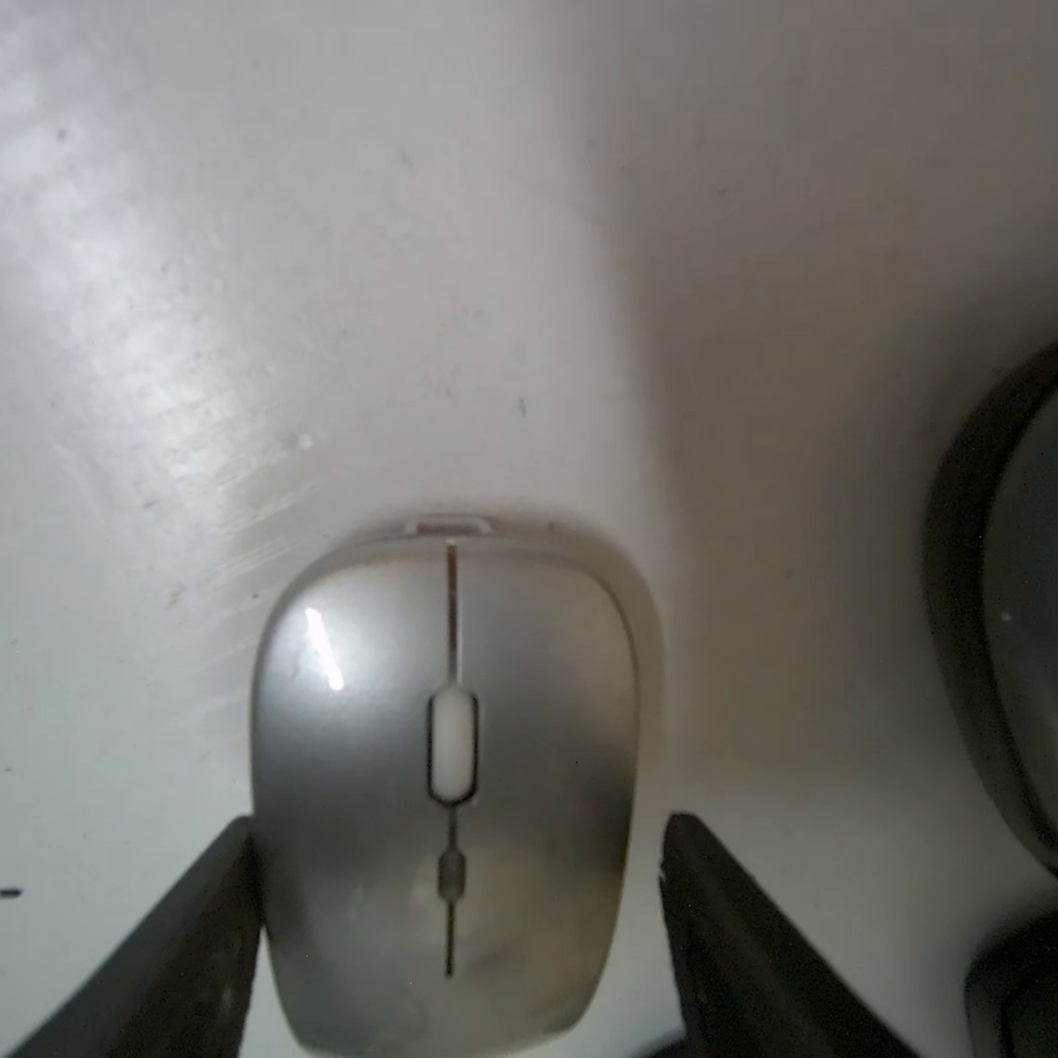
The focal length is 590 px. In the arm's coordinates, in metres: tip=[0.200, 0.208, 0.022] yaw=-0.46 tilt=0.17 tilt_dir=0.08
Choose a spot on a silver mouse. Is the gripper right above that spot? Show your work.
Silver mouse: at (443, 733)
Spot straight below the gripper: (454, 859)
Gap right in the image ≈ -0.003 m
Gap up in the image ≈ 0.028 m
Image right, in the arm's axes = (cos(yaw), sin(yaw)) = (cos(-0.46), sin(-0.46)) = (0.896, -0.444)
Image up, in the arm's axes = (-sin(yaw), cos(yaw)) = (0.444, 0.896)
Move = gap right × image right + gap up × image up = -0.003 × (0.896, -0.444) + 0.028 × (0.444, 0.896) = (0.010, 0.026) m
Goal = tip + move = (0.200, 0.208) + (0.010, 0.026) = (0.210, 0.234) m
Distance to move = √(0.010² + 0.026²) = 0.028 m
Lined up (within 0.02 m)? 0.028 ≥ 0.02, so no
